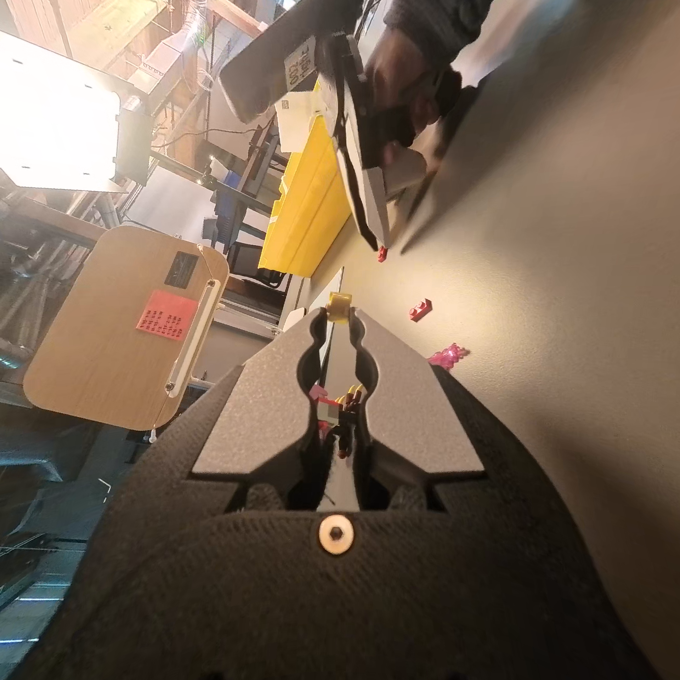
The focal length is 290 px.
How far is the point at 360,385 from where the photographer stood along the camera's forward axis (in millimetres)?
222

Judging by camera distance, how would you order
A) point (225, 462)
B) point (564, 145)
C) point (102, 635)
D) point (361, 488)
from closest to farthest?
point (102, 635)
point (225, 462)
point (564, 145)
point (361, 488)

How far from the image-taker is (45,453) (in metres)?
4.087

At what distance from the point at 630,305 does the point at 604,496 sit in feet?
0.196

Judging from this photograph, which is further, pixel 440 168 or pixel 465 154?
pixel 440 168

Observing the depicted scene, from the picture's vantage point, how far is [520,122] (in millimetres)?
167

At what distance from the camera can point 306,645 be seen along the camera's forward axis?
3.9cm

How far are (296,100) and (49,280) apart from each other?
3.972 meters

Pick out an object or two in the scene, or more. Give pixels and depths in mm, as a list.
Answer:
- yellow bin (305,206): 431 mm
- grey table (533,331): 118 mm
- small yellow brick (338,307): 142 mm

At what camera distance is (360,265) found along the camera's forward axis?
332mm

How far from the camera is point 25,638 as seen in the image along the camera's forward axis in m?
3.961

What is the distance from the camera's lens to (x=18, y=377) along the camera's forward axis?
2.731 meters

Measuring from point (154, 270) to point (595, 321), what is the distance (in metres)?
0.610

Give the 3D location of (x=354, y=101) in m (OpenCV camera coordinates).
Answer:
(0.010, -0.171, 0.204)

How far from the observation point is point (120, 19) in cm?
352.1

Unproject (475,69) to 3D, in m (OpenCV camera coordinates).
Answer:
(0.113, -0.225, 0.238)

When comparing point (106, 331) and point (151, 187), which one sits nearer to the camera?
point (106, 331)

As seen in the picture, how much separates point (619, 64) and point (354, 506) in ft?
0.861
